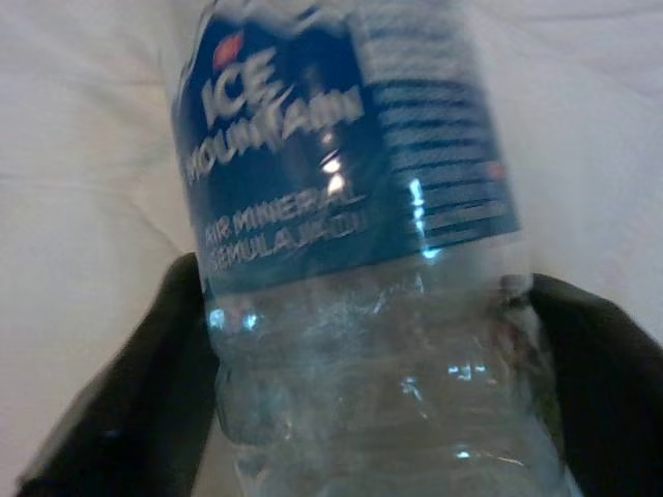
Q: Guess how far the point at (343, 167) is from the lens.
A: Around 0.063 m.
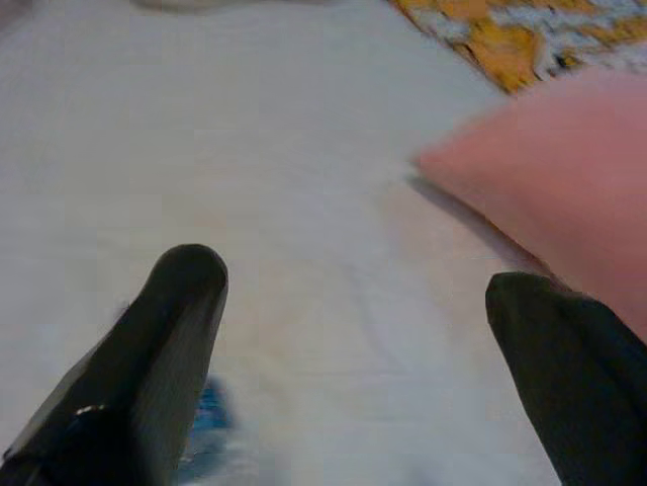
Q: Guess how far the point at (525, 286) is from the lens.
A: Around 0.091 m.
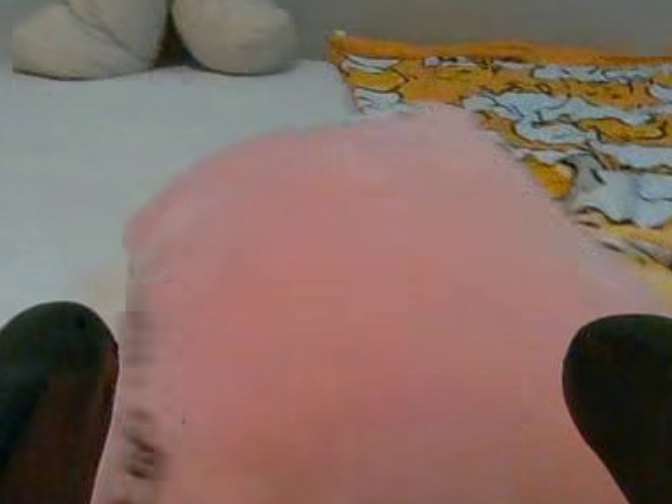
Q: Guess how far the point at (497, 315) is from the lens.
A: Around 0.236 m.
